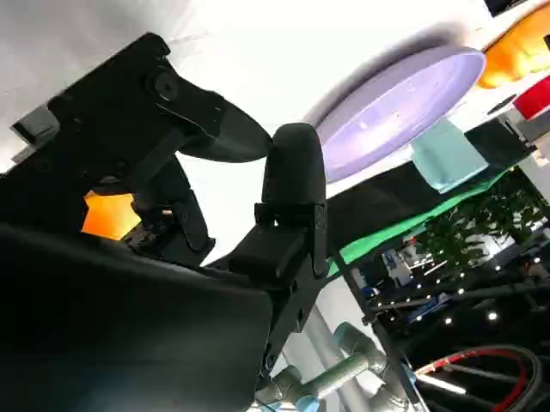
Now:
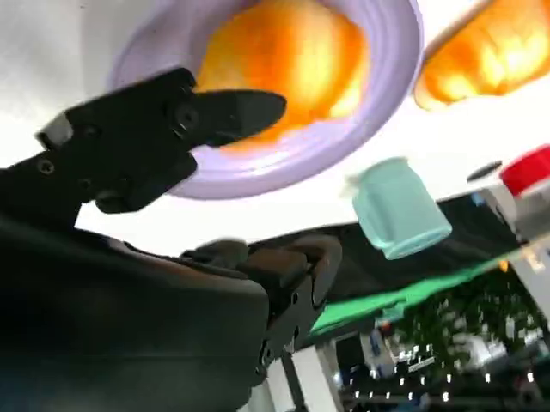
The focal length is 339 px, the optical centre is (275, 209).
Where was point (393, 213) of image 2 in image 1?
[444, 162]
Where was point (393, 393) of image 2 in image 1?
[413, 297]
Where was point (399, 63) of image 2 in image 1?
[462, 77]
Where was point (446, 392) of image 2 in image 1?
[461, 288]
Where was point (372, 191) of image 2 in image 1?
[425, 147]
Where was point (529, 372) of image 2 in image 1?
[536, 258]
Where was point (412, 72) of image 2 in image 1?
[471, 82]
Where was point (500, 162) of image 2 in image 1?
[514, 95]
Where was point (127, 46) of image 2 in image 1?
[318, 115]
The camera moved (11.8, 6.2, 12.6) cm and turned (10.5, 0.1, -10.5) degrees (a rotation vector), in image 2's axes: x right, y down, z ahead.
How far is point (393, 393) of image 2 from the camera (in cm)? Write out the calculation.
Match in image 1: (413, 297)
Lens distortion: small
Corrected for the turn = (413, 297) rotated by (-10.5, -0.1, 10.5) degrees = (397, 393)
Disparity in x = 397 - 393 = 4 px, too small to triangulate
Depth ≈ 425.3 cm
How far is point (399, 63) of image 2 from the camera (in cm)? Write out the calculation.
Match in image 1: (462, 77)
Lens distortion: small
Corrected for the turn = (462, 77) rotated by (-10.5, -0.1, 10.5) degrees = (468, 178)
Disparity in y = 178 - 63 = 115 px
Pixels from centre = 178 - 209 = -31 px
Depth = (focal length × move down - pixels from centre × move ahead) / disparity = (339 × 6.2 - (-31) × 12.6) / 115 = (2101.8 - (-390.6)) / 115 = 2492.4 / 115 = 21.7 cm
